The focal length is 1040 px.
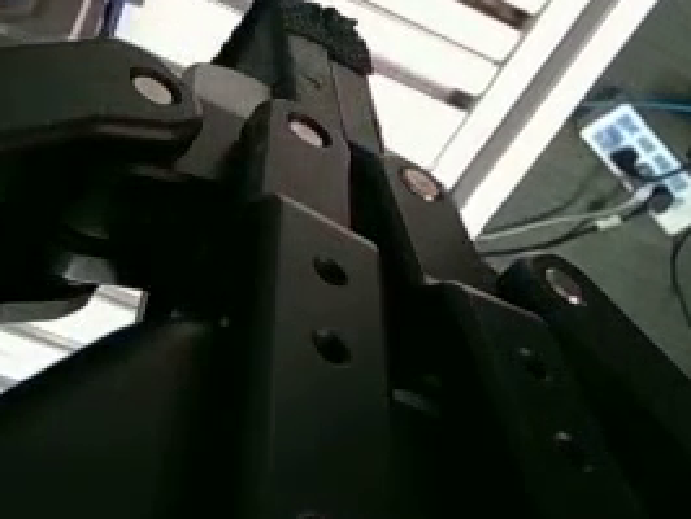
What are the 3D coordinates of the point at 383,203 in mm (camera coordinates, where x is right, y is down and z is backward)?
(4, -7, -124)

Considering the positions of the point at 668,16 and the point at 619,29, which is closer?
the point at 619,29

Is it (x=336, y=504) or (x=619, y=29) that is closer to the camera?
(x=336, y=504)

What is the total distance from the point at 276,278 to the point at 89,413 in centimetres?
2.1

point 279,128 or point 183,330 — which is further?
point 279,128

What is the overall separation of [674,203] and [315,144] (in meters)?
1.447

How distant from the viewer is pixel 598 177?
4.880ft

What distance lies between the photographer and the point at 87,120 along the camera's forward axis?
99 mm

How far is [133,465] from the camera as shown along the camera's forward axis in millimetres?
74

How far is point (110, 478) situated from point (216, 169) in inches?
1.88

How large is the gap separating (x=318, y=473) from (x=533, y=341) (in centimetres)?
3.6

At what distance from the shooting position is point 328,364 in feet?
0.275

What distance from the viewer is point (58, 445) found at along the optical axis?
72 millimetres

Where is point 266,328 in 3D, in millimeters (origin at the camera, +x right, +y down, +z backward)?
(-6, 5, -83)

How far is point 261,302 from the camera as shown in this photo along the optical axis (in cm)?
8.6

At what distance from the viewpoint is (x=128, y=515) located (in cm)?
7.1

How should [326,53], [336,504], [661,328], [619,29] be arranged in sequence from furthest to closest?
1. [661,328]
2. [619,29]
3. [326,53]
4. [336,504]

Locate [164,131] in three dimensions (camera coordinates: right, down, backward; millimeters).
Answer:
(-19, -13, -106)

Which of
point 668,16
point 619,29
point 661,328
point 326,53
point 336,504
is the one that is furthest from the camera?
point 661,328

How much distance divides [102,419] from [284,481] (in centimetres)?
1.5

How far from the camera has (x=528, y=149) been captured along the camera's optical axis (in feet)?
1.395

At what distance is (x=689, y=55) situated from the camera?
1.361 m

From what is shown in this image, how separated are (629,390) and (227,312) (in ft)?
0.141
